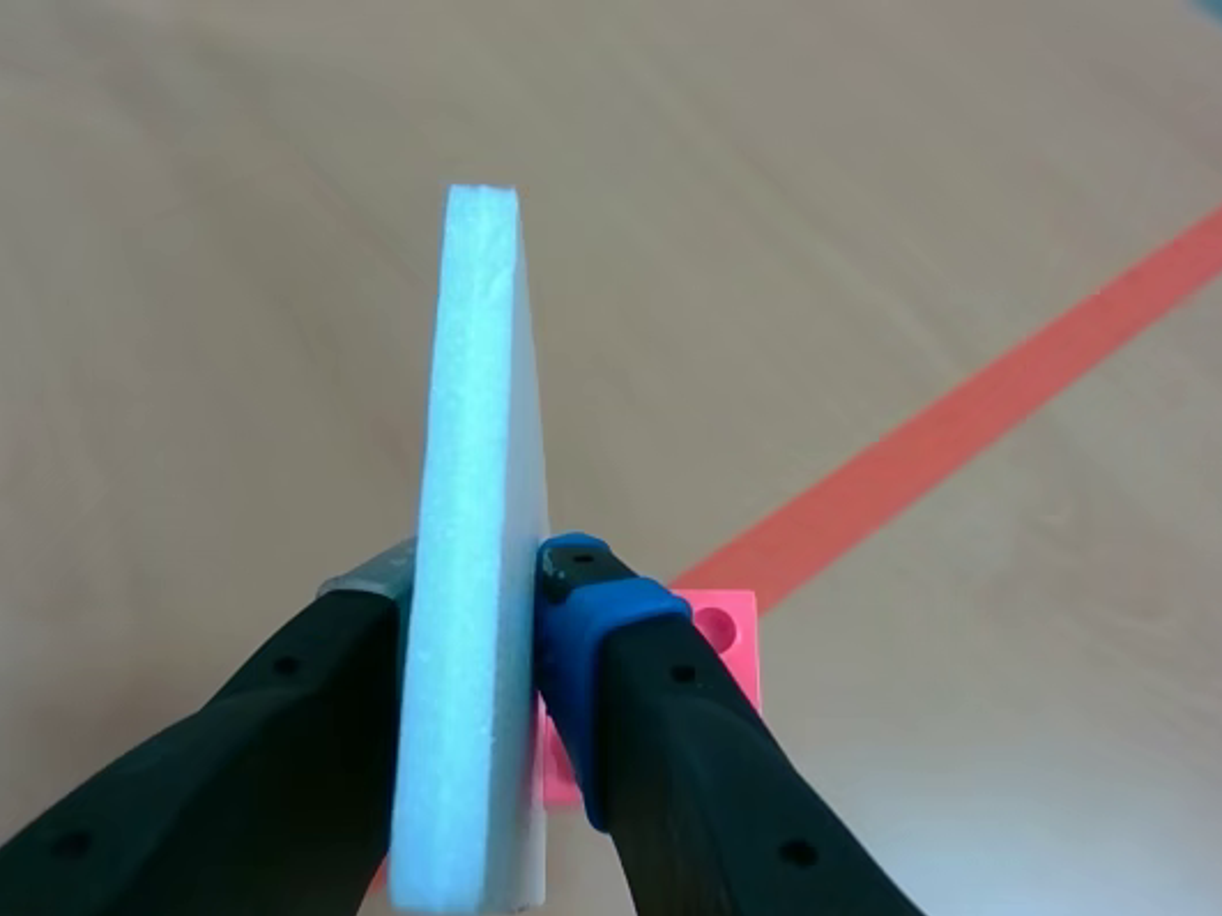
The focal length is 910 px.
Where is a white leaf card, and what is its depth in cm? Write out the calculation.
Pixel: (463, 438)
Opposite edges: (466, 915), (471, 185)
Size in pixels = sqrt((471 - 466)**2 + (915 - 185)**2) = 730 px
Real size ~ 7.1 cm
Depth = focal length * real size / size in pixels = 910 * 7.1 / 730 = 8.9 cm
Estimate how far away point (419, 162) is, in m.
0.29
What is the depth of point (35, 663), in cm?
19.5
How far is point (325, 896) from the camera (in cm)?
9.1
